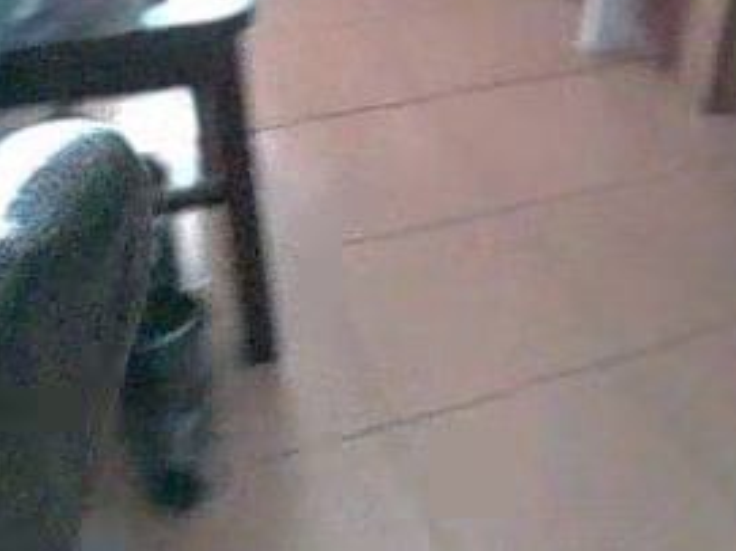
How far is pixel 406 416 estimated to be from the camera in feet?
3.655

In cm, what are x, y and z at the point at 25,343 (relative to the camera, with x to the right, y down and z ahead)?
(-2.2, 0.4, 7.5)

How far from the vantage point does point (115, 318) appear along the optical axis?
0.314ft

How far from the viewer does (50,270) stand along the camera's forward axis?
7.9 centimetres

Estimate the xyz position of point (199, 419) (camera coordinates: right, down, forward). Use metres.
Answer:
(-0.144, 0.122, 0.996)

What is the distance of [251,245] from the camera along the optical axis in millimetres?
1066

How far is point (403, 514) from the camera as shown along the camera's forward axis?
103.2cm

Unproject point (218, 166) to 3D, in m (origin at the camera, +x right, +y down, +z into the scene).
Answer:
(-0.133, -0.098, 0.996)

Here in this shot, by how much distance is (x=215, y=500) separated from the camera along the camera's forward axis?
1.047m

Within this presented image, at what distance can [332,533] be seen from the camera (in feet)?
3.346

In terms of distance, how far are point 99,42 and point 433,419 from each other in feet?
1.607

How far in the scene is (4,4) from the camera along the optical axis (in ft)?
1.609

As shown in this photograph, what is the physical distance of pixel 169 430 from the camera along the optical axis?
97.3 centimetres
